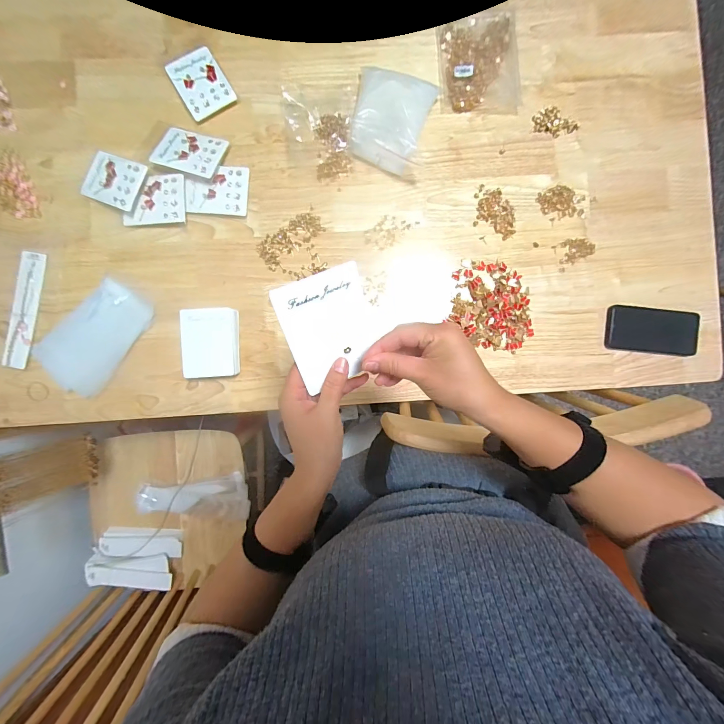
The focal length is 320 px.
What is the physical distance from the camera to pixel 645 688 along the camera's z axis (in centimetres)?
14.4

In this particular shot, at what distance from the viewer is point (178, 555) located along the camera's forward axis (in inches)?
32.22

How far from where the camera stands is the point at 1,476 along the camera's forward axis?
1.830 feet

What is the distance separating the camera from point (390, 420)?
1.458 feet

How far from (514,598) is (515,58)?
769 mm

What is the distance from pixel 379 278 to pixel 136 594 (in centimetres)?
94.3

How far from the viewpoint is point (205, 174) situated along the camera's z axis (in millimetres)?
531

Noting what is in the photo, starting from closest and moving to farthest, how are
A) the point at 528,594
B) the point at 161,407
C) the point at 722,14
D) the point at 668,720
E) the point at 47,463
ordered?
the point at 668,720 → the point at 528,594 → the point at 161,407 → the point at 47,463 → the point at 722,14

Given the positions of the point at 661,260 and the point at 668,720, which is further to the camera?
the point at 661,260

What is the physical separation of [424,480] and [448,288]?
1.077 ft

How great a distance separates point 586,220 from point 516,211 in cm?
12.8

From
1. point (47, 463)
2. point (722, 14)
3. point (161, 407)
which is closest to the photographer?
point (161, 407)

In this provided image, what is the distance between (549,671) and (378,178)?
2.024 feet

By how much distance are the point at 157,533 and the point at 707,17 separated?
2.704 m

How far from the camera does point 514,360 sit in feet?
1.837

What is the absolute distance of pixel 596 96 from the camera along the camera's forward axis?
1.847 ft

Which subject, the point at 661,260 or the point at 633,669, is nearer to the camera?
the point at 633,669

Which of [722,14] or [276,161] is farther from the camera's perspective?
[722,14]

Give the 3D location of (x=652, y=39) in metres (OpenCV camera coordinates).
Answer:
(0.498, -0.554, 0.554)

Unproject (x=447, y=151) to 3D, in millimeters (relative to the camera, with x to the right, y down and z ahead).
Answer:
(150, -369, 565)

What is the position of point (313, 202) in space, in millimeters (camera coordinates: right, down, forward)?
(-84, -273, 555)

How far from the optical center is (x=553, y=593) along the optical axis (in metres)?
0.189

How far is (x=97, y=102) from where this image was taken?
0.579 meters
